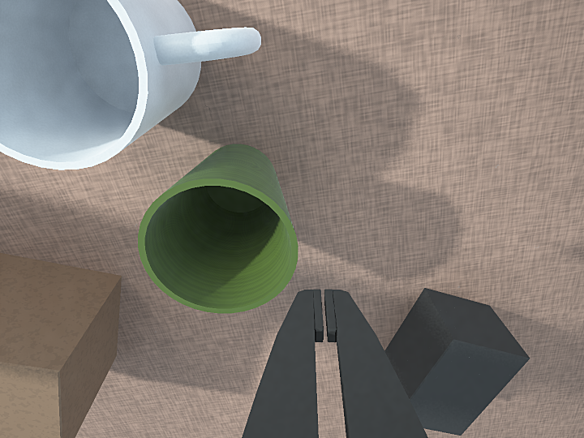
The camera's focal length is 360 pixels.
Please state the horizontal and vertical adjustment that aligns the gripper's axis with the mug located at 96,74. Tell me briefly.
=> Go 12.3 cm left and 5.1 cm up.
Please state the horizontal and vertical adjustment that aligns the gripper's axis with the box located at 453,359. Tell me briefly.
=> Go 9.7 cm right and 12.5 cm down.
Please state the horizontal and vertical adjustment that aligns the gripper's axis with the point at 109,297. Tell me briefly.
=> Go 14.0 cm left and 9.2 cm down.
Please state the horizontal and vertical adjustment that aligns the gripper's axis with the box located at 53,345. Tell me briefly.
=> Go 14.7 cm left and 8.8 cm down.
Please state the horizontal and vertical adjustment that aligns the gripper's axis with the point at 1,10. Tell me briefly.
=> Go 12.5 cm left and 7.8 cm up.
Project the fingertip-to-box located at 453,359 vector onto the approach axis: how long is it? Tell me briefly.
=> 9.2 cm in the pointing direction.
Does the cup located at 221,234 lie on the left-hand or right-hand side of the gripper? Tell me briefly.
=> Hmm, left.
